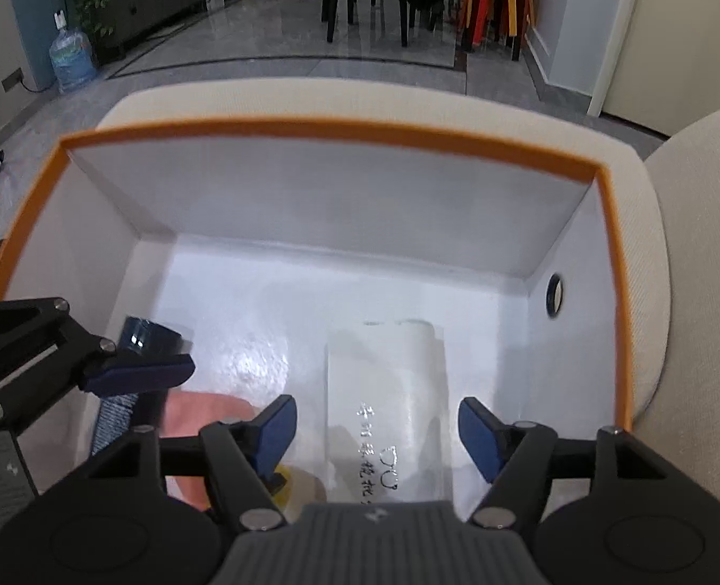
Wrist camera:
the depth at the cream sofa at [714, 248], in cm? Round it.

20cm

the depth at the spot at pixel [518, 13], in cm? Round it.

144cm

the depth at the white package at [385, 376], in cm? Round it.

19cm

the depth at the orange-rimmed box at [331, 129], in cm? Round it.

15cm

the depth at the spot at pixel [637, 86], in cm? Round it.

115cm

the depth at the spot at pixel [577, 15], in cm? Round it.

103cm

